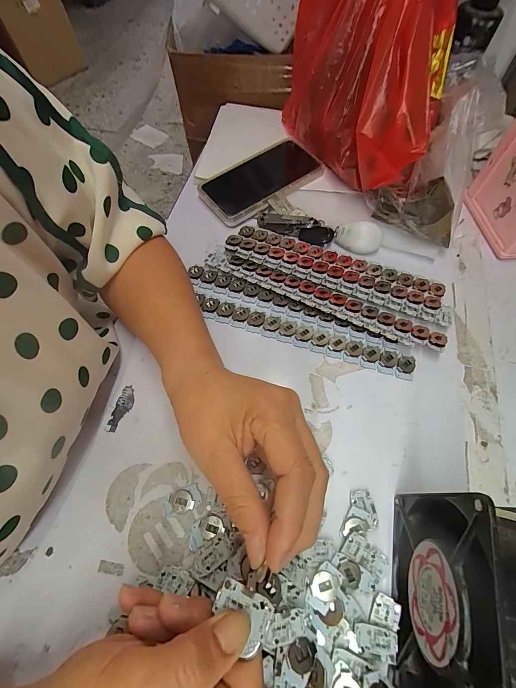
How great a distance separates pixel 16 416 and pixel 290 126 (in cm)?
52.1

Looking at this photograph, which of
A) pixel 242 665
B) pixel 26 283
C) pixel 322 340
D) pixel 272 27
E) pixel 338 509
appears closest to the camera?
pixel 242 665

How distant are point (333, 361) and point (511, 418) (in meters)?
0.17

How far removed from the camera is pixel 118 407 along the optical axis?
0.30 metres

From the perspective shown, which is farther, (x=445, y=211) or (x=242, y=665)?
(x=445, y=211)

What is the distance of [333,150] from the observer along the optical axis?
1.308 ft

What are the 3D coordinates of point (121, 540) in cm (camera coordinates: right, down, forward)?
(-11.0, 16.0, 24.9)

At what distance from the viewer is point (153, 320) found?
0.801ft

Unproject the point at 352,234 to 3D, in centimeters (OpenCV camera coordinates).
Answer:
(11.6, -13.5, 37.8)

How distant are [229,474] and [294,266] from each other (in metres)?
0.25

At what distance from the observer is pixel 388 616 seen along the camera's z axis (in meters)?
0.22

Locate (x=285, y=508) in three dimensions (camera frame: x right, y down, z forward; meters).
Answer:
(0.013, 0.081, 0.151)

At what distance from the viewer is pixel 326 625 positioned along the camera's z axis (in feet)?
0.71

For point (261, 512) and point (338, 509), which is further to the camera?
point (338, 509)

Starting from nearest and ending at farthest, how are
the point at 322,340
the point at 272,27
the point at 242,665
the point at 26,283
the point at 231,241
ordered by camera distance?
the point at 242,665, the point at 26,283, the point at 322,340, the point at 231,241, the point at 272,27

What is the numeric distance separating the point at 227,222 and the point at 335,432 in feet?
0.94

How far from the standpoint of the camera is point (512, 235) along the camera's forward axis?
35.3cm

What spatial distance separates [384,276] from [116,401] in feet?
1.05

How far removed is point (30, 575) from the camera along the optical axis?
0.24m

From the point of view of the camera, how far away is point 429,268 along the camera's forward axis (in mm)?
373

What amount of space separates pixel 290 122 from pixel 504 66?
280 mm

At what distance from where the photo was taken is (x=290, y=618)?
20.9 cm

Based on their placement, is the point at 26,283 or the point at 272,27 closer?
the point at 26,283
